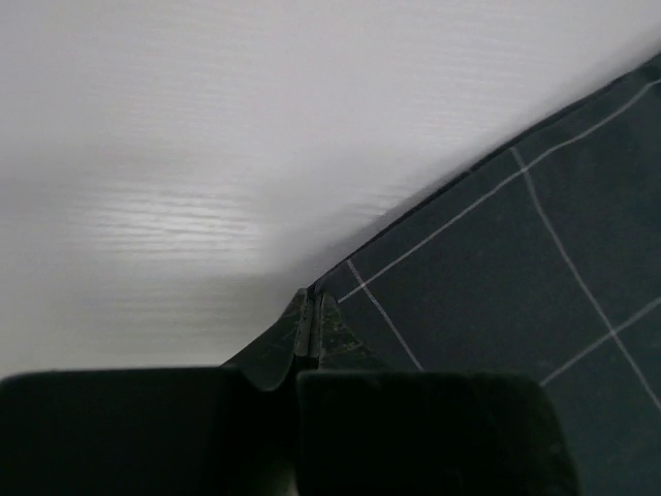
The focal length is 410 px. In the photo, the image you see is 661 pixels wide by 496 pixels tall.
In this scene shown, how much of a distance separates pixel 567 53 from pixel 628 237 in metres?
0.081

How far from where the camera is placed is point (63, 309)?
15.6 cm

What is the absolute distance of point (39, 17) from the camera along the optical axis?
15.2cm

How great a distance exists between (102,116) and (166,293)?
2.84 inches

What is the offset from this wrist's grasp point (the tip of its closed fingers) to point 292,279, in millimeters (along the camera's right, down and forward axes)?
(-11, -6, 14)

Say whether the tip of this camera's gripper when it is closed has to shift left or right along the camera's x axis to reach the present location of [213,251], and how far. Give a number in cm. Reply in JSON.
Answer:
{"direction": "left", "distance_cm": 4.2}

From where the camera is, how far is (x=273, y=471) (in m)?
0.062

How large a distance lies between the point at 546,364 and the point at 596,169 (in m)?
0.084

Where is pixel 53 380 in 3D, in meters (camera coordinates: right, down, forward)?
(-0.024, 0.011, 0.034)

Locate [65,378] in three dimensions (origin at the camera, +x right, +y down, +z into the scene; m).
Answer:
(-0.023, 0.011, 0.034)

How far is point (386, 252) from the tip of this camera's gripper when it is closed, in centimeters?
3.4

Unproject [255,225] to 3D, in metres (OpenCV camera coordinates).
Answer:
(-0.031, -0.011, 0.160)

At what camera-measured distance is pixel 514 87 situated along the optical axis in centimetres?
16.7

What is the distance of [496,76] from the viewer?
166 mm

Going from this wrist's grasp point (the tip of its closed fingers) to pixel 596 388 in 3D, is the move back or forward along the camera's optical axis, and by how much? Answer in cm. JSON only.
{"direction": "forward", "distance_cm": 2.1}

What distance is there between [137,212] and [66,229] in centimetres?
2.8

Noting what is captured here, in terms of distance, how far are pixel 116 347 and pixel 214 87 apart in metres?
0.109

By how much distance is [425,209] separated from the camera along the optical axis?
0.163 metres

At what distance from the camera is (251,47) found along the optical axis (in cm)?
15.6

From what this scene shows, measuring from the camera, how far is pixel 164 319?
16.0 cm

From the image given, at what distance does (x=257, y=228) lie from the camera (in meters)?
0.161

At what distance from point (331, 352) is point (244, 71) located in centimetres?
12.0
